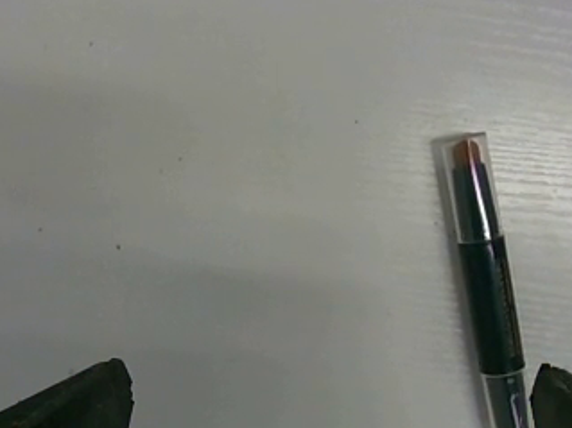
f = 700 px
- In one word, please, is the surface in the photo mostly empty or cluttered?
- Empty.
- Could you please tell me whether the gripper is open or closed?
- The gripper is open.
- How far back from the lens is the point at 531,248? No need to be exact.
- 25 cm
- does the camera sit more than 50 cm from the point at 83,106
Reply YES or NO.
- NO
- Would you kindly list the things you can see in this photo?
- I can see a dark pencil-like stick with a brown tip and a clear cap, a pale surface, and the two dark tips of the gripper.
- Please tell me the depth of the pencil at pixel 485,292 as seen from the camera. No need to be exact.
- 24 cm
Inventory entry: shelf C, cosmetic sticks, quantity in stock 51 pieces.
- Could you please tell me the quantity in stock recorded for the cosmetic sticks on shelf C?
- The recorded quantity in stock is 51 pieces.
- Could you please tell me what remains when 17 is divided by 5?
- The remainder is 2.
